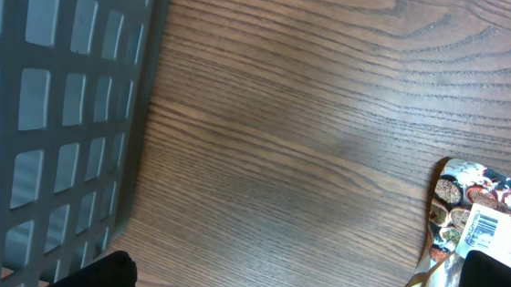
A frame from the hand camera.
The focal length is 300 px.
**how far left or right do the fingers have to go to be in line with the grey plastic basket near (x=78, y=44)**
I'd say 10.5 centimeters left.

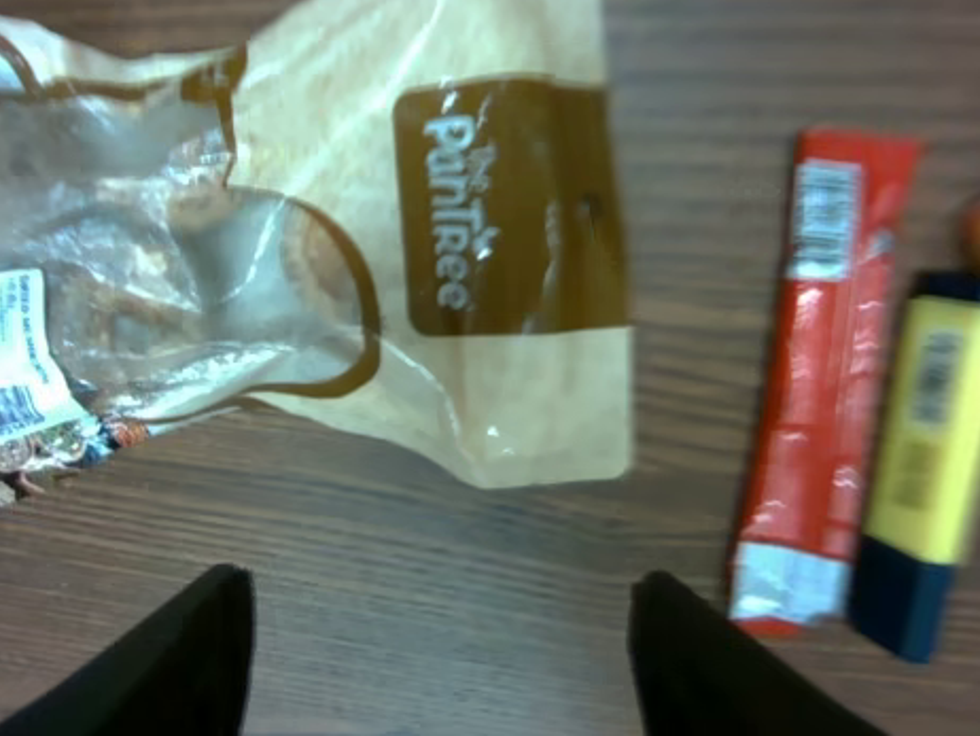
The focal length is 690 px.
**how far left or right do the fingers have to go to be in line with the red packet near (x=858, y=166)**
I'd say 11.5 centimeters right.

